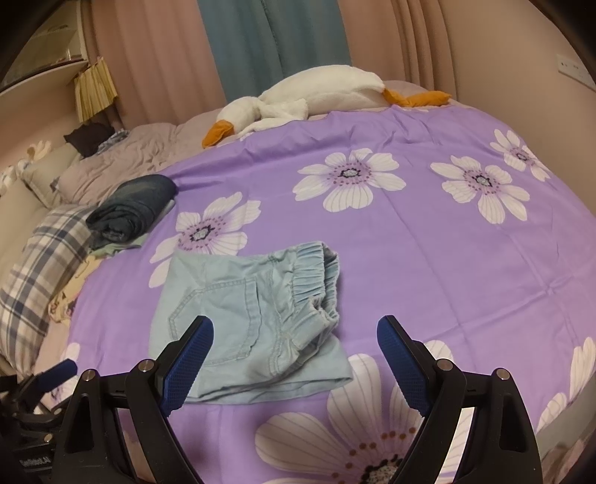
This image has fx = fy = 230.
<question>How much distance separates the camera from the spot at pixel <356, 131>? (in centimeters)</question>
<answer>52.7</answer>
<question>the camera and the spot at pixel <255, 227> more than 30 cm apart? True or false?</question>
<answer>true</answer>
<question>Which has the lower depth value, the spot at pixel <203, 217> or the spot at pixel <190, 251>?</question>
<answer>spot at pixel <190, 251></answer>
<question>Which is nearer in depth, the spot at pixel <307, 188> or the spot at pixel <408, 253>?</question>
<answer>spot at pixel <408, 253></answer>
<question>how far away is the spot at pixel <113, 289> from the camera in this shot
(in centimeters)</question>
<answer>35.8</answer>
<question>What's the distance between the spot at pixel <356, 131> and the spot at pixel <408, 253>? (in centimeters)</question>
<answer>40.7</answer>
